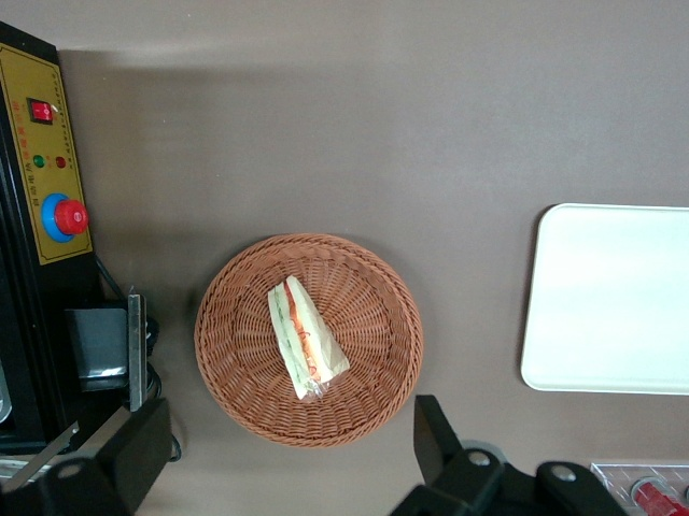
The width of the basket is 29.1 cm.
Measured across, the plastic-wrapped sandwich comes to 6.3 cm.
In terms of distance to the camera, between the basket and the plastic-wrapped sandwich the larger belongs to the basket.
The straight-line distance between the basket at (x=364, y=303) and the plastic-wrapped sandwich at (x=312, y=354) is 11.7 cm.
